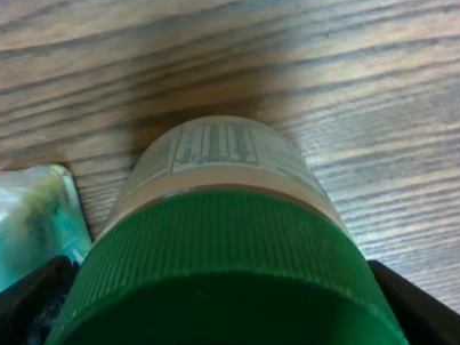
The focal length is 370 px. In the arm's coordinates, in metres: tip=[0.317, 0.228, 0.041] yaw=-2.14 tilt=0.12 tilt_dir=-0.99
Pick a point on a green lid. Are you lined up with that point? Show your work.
Green lid: at (224, 270)
Where the gripper would land: (219, 195)
Gap right in the image ≈ -0.001 m
Gap up in the image ≈ 0.026 m (measured parallel to the ground, though from here the point appears below the landing spot)
Image right, in the arm's axes = (cos(yaw), sin(yaw)) = (cos(-2.14), sin(-2.14)) = (-0.539, -0.842)
Image up, in the arm's axes = (-sin(yaw), cos(yaw)) = (0.842, -0.539)
Move = gap right × image right + gap up × image up = -0.001 × (-0.539, -0.842) + 0.026 × (0.842, -0.539) = (0.022, -0.013) m
New position = tip + move = (0.317, 0.228) + (0.022, -0.013) = (0.339, 0.215) m
Distance to move = √(0.022² + (-0.013)²) = 0.026 m
Lined up (within 0.02 m)? 0.026 ≥ 0.02, so no
